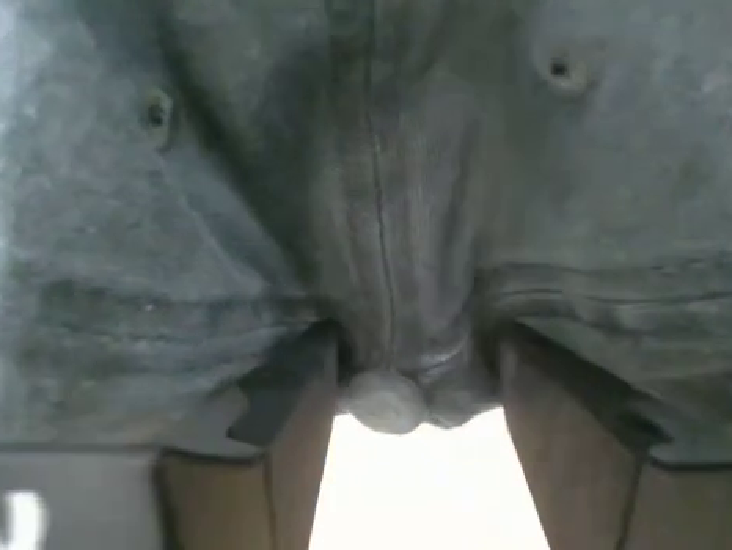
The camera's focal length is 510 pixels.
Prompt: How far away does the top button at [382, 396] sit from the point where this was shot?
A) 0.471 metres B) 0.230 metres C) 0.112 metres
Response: C

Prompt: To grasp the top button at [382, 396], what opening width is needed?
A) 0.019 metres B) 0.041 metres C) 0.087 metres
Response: A

